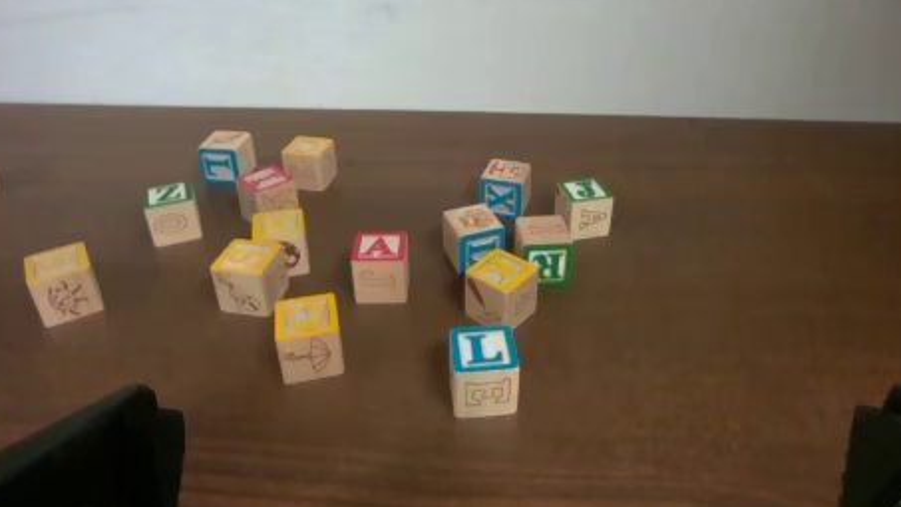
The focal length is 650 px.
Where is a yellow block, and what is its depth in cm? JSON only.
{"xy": [307, 317], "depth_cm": 32.2}
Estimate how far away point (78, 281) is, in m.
0.359
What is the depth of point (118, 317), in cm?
36.6
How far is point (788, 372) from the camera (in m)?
0.335
